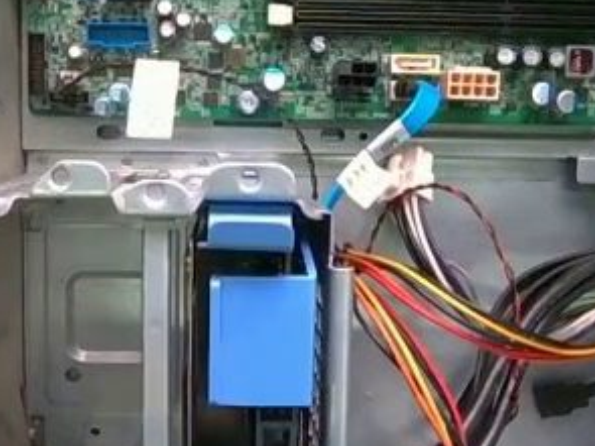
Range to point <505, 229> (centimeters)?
approx. 31.6 cm
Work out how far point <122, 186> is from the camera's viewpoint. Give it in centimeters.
approx. 15.3 cm
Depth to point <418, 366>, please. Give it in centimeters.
approx. 25.0 cm
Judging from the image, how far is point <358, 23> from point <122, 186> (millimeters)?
approx. 159 mm
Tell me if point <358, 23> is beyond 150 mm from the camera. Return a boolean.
true
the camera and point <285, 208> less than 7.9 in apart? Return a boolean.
true
